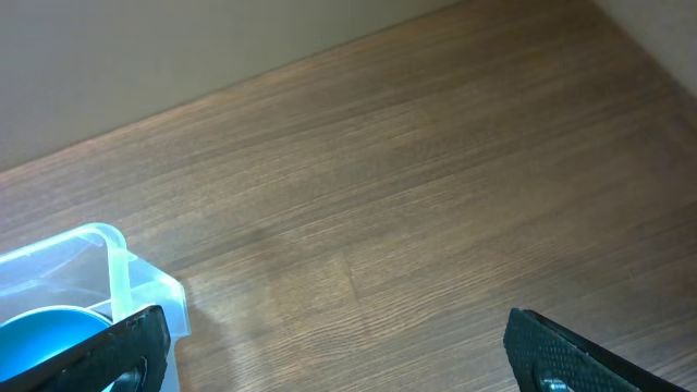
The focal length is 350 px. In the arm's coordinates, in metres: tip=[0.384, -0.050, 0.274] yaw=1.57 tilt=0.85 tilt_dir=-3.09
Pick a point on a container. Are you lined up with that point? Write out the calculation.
Container: at (76, 270)
Where the gripper would land, going straight down: (360, 345)
Offset right in the picture ~ -0.254 m
Offset up in the picture ~ 0.057 m
Picture right, in the arm's axes = (cos(yaw), sin(yaw)) = (cos(1.57), sin(1.57)) = (0.001, 1.000)
Picture up, in the arm's axes = (-sin(yaw), cos(yaw)) = (-1.000, 0.001)
Move = offset right * picture right + offset up * picture up = -0.254 * (0.001, 1.000) + 0.057 * (-1.000, 0.001) = (-0.057, -0.254) m
Goal = tip + move = (0.384, -0.050) + (-0.057, -0.254) = (0.327, -0.304) m
Distance to move = sqrt((-0.057)**2 + (-0.254)**2) = 0.260 m
Lined up (within 0.02 m)? 0.260 >= 0.02, so no
